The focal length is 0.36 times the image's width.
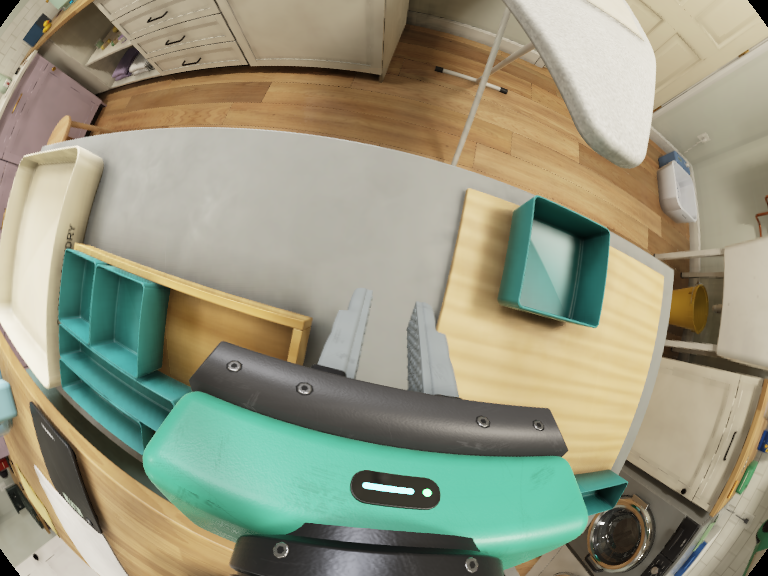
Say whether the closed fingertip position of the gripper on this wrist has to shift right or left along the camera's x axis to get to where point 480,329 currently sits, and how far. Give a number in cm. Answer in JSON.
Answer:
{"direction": "right", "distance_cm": 8.6}

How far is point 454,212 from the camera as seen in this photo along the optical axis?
0.257 metres

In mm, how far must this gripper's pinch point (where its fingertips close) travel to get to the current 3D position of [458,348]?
113

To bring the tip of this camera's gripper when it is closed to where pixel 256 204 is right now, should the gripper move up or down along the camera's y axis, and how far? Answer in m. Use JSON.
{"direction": "up", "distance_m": 0.096}

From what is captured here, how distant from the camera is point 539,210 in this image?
0.754 ft

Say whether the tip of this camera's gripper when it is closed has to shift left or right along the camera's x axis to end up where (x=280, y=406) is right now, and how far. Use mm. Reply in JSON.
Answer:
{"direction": "left", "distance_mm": 29}

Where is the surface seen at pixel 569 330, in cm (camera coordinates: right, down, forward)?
(19.8, 4.5, 25.1)

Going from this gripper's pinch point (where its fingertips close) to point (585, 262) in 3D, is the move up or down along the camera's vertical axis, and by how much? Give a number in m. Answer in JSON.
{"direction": "up", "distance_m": 0.040}

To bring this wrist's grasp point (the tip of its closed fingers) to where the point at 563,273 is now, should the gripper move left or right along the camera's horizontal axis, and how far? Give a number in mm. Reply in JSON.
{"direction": "right", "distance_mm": 182}

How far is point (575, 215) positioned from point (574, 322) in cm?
9.8

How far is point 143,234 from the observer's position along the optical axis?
24.5cm

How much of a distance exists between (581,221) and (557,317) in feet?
0.324

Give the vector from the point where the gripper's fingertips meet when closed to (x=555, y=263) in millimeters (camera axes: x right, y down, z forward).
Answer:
(172, -38, 84)

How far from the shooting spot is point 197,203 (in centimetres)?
24.8

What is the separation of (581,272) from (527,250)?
104mm

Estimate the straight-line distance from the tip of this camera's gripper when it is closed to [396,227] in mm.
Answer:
114

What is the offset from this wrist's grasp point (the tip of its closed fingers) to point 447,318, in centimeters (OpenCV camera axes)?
(5.3, 1.5, 8.3)

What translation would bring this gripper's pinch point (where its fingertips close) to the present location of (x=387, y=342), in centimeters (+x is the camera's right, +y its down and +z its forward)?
(-0.1, 3.7, 8.9)

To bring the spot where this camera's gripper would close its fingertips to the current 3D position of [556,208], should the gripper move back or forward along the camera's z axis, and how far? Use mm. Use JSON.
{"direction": "forward", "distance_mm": 49}

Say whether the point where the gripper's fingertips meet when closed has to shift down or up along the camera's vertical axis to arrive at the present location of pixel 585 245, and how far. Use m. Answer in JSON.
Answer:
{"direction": "up", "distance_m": 0.059}
